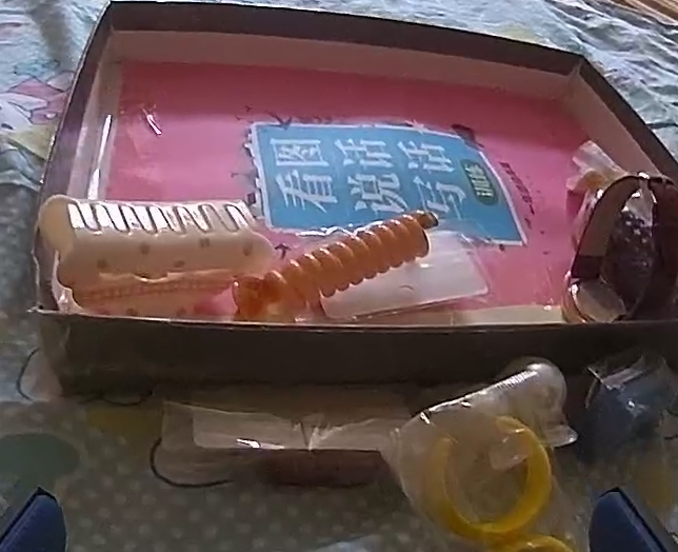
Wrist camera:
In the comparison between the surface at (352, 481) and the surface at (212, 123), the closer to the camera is the surface at (352, 481).
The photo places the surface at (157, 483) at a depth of 17.6 centimetres.
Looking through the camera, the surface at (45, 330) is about 17.3 centimetres away.
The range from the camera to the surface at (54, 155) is 21.9 centimetres.
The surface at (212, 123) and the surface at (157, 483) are 19.0 centimetres apart.
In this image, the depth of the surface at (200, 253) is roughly 20.4 centimetres.
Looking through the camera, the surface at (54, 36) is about 35.0 centimetres away.
